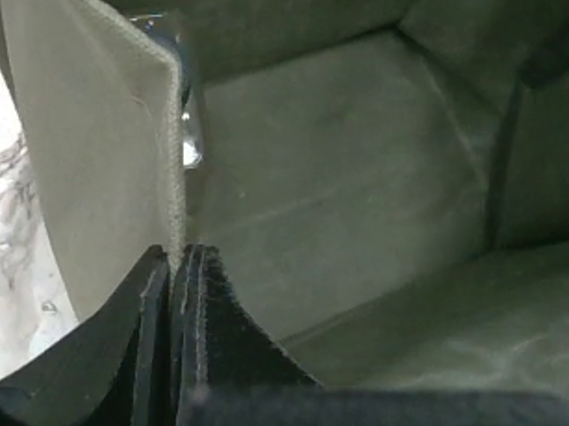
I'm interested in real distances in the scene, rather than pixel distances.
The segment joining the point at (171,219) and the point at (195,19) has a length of 250 mm.
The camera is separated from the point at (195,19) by 367 mm.
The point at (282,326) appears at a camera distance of 410 mm.
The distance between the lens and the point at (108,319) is 101 mm.
